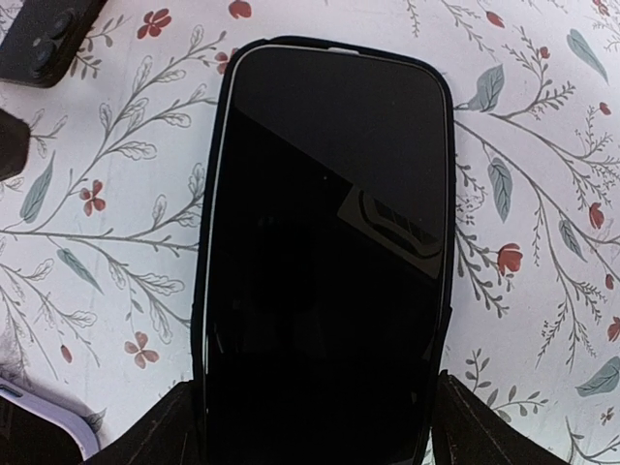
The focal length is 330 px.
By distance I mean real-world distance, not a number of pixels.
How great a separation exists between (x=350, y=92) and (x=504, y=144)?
0.06m

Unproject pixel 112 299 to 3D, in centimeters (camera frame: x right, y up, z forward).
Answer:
(-7.6, -2.6, 10.9)

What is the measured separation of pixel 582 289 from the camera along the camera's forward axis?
0.11 meters

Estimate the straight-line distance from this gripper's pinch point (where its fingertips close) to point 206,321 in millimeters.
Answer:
42

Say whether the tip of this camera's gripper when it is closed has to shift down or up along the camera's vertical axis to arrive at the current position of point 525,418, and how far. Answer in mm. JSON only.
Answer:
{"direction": "down", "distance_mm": 27}

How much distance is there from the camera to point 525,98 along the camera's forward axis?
0.11 m

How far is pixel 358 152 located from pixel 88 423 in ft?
0.53

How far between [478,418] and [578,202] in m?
0.10

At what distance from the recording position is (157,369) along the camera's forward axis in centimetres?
10.8

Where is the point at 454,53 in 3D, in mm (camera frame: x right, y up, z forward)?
(57, 70, 110)

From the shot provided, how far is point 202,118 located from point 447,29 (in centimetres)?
10.4

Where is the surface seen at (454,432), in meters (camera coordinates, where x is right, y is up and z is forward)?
(0.039, -0.055, 0.074)

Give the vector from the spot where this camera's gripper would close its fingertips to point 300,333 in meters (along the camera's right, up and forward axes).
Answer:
(-0.005, 0.020, 0.006)

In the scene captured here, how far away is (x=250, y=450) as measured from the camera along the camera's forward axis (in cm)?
9.6

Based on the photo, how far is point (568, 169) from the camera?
108 mm

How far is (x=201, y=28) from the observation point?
0.11 meters

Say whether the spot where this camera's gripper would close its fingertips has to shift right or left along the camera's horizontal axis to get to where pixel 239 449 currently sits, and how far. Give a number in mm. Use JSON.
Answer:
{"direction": "left", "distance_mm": 26}

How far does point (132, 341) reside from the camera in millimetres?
109

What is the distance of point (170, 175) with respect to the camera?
11.1 centimetres

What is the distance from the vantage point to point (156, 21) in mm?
113

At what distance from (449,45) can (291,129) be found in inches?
2.97

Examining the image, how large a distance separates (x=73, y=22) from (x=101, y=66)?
0.04 metres
